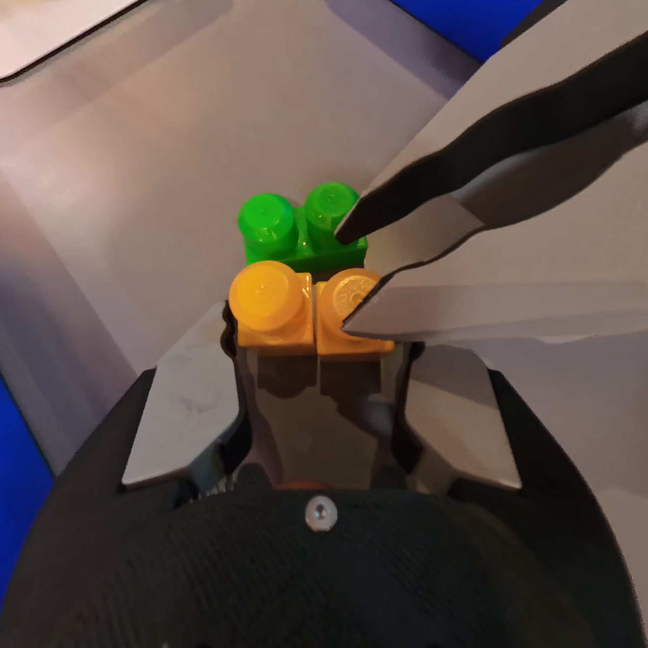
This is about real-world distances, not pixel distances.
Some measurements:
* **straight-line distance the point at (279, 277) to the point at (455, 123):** 6.8 centimeters.
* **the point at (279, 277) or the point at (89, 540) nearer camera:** The point at (89, 540).
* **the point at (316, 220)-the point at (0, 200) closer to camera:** The point at (316, 220).
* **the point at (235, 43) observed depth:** 20.2 centimeters.
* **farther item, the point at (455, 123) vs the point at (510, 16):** The point at (510, 16).
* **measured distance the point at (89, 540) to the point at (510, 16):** 29.1 centimeters.
